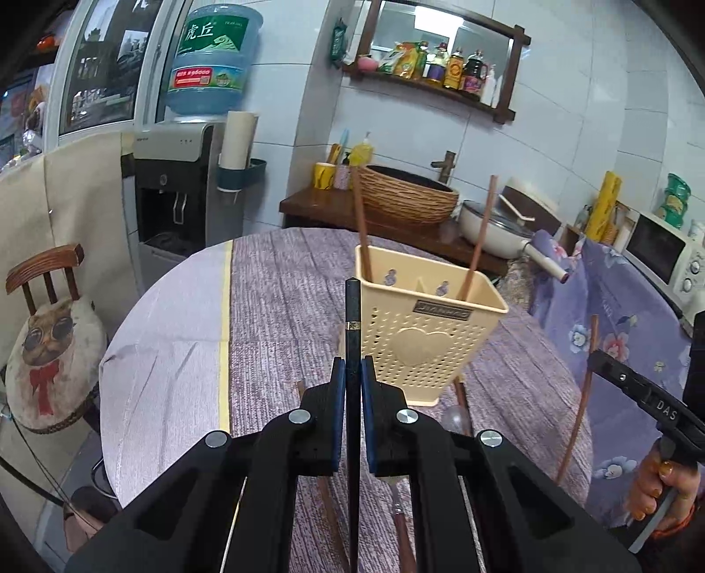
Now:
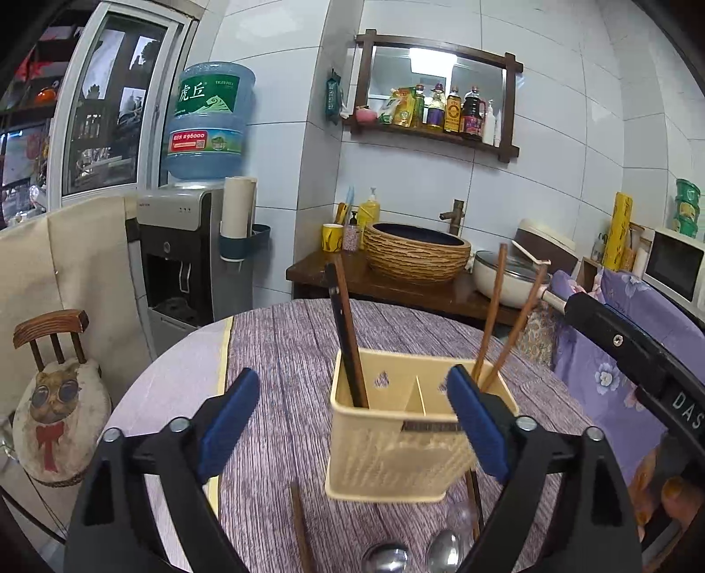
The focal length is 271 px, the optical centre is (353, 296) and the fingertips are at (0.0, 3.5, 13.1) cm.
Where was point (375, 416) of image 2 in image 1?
[395, 291]
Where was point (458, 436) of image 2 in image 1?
[458, 325]
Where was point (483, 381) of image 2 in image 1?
[473, 293]
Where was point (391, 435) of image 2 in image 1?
[404, 315]
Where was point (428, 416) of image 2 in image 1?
[437, 298]
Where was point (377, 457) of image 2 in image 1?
[389, 340]
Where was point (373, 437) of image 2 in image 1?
[389, 316]
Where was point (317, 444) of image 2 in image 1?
[321, 348]
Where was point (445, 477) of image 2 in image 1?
[442, 375]
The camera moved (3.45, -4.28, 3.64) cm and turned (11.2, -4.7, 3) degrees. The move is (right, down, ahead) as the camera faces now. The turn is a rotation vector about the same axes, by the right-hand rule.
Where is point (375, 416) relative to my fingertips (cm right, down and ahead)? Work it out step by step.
Match in image 1: (395, 291)
Lens distortion: too large to triangulate
Depth by eye: about 15.9 cm
Right of the camera: about 1.4 cm
Down from the camera: about 7.6 cm
Offset = (right, down, depth) - fingertips = (1.4, 7.6, 15.9) - (0.0, 3.5, 13.1) = (1.4, 4.1, 2.8) cm
Between the fingers? no
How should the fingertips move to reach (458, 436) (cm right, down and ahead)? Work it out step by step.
Match in image 1: (458, 325)
Lens distortion: too large to triangulate
Depth by eye: about 16.9 cm
Right of the camera: about 7.7 cm
Down from the camera: about 10.3 cm
Offset = (right, down, depth) - fingertips = (7.7, 10.3, 16.9) - (0.0, 3.5, 13.1) = (7.7, 6.8, 3.8) cm
Between the fingers? no
